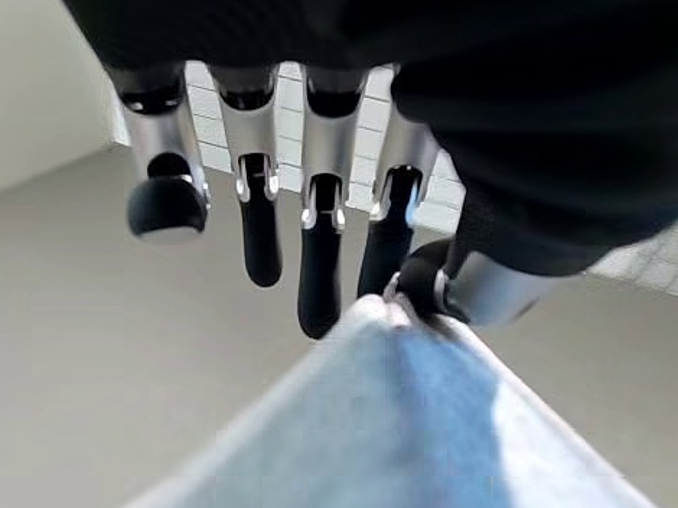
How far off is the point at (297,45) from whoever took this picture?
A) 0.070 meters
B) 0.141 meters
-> A) 0.070 meters
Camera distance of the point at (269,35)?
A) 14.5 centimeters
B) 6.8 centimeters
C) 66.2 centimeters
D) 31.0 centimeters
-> B) 6.8 centimeters
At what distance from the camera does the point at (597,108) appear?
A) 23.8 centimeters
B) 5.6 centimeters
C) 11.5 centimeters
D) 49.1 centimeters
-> B) 5.6 centimeters
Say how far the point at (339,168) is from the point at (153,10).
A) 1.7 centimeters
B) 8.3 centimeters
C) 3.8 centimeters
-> B) 8.3 centimeters
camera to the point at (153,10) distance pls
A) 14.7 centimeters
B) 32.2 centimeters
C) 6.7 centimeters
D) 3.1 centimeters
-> C) 6.7 centimeters
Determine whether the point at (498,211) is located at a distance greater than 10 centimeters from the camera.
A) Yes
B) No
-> B) No
